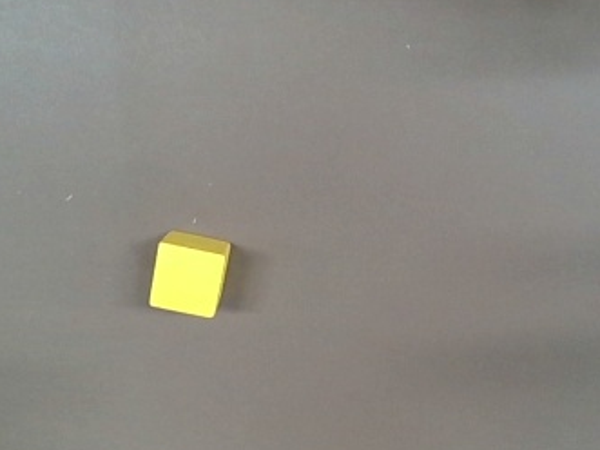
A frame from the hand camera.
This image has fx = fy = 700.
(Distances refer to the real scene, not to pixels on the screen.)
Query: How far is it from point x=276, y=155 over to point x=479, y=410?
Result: Roughly 27.5 cm
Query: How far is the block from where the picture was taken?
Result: Roughly 51.5 cm
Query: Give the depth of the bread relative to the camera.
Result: No bread in view, so I can't say.
